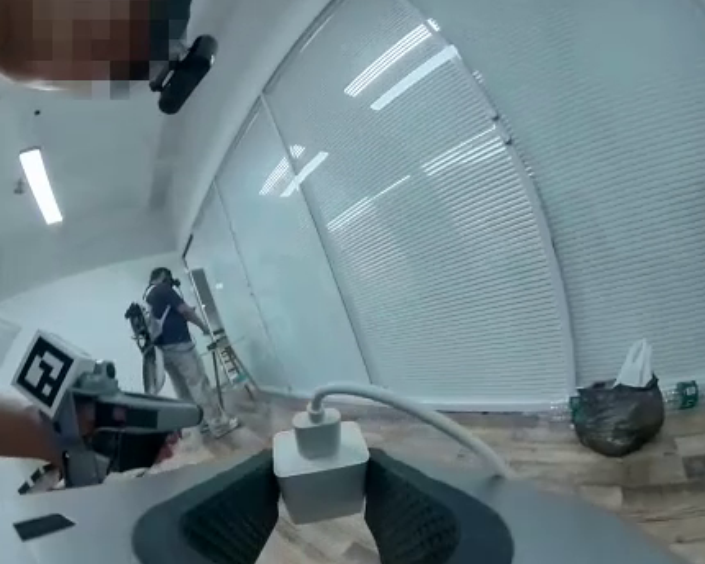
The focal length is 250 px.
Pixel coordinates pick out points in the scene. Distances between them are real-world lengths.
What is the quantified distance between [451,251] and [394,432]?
94.3 cm

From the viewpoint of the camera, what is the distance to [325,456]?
3.33 inches

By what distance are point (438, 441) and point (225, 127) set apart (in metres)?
2.92

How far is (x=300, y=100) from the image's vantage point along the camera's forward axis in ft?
4.80

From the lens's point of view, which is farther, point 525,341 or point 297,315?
point 297,315

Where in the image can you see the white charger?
(323, 473)

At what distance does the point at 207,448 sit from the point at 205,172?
280.4 centimetres

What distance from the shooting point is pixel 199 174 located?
2.58 m

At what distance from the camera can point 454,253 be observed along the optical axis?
108.4cm

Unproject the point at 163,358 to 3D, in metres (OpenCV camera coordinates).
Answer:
(-1.690, 0.629, 1.767)

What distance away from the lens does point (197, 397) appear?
1.84 meters

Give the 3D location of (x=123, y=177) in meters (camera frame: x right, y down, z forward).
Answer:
(-3.177, -1.659, 2.660)

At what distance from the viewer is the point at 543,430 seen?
74.9cm

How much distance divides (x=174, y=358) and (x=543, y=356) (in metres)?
2.59

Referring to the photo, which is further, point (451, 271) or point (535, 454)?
point (451, 271)

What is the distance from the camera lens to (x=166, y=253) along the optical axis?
141.81 inches

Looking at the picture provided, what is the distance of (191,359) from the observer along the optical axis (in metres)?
1.89

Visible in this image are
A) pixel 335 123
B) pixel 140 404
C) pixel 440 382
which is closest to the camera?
pixel 140 404
